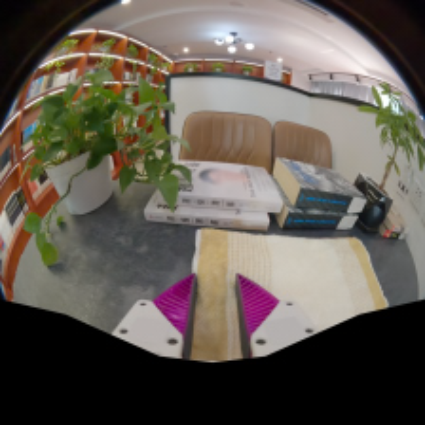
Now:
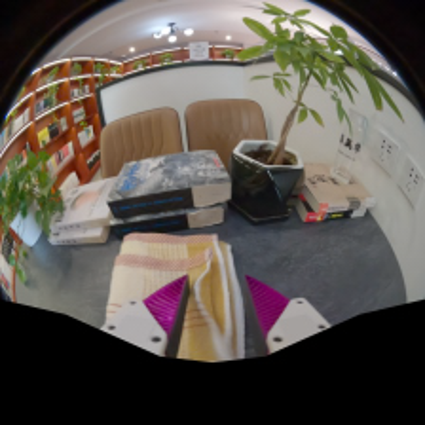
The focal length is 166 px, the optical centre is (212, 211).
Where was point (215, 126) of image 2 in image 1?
[294, 147]
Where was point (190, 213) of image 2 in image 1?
[344, 217]
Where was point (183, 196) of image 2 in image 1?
[346, 202]
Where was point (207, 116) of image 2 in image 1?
[290, 137]
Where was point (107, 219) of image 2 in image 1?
[281, 205]
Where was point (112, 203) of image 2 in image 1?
[304, 191]
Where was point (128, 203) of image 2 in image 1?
[315, 195]
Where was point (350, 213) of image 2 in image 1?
[398, 235]
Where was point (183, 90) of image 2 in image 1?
[255, 103]
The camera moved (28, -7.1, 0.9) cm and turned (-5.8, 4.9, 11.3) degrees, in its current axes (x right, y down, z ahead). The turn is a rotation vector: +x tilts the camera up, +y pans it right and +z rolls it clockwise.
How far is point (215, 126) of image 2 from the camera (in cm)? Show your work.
Match in image 1: (294, 147)
Lens distortion: too large to triangulate
Depth by eye ≈ 74.7 cm
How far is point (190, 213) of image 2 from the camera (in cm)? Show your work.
Match in image 1: (344, 217)
Lens distortion: too large to triangulate
Depth by eye ≈ 27.5 cm
